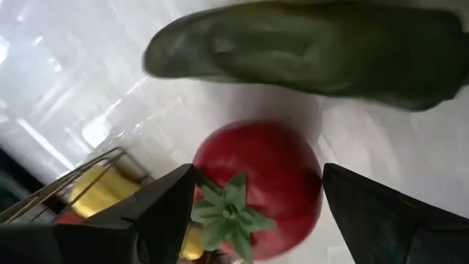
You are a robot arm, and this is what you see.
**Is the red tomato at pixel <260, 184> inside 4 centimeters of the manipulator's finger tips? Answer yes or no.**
yes

